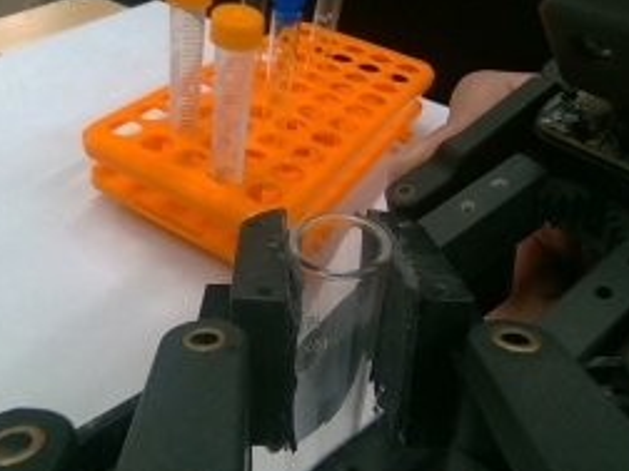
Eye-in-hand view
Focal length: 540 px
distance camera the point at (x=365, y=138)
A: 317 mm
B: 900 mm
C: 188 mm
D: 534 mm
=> A
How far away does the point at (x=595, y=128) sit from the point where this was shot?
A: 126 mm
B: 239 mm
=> A
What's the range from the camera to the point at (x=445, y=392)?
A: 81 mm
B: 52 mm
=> A
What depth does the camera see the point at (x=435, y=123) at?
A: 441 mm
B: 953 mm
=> A
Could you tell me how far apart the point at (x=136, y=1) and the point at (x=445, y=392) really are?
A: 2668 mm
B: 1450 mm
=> B
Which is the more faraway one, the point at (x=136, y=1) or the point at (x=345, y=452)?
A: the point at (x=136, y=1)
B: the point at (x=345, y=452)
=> A
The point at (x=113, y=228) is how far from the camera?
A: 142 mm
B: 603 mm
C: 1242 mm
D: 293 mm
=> D
